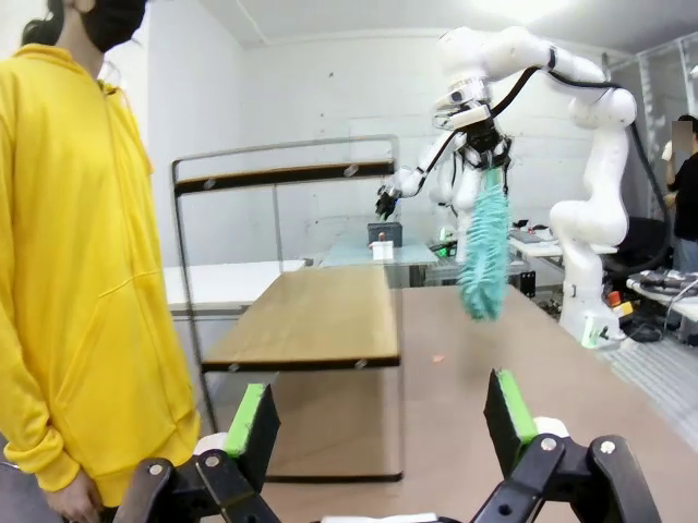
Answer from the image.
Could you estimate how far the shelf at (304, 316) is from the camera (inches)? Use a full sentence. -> From the viewpoint of this photo, the shelf at (304, 316) is 19.6 inches away.
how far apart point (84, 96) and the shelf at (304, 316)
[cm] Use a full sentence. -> A string stretched from point (84, 96) to the shelf at (304, 316) would measure 46.0 centimetres.
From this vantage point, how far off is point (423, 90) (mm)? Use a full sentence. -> The distance from the camera to point (423, 90) is 3480 millimetres.
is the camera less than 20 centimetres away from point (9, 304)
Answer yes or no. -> No.
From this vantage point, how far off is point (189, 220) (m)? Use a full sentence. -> Point (189, 220) is at a depth of 2.292 metres.
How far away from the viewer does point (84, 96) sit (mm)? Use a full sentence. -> Seen from the camera, point (84, 96) lies at a depth of 450 millimetres.
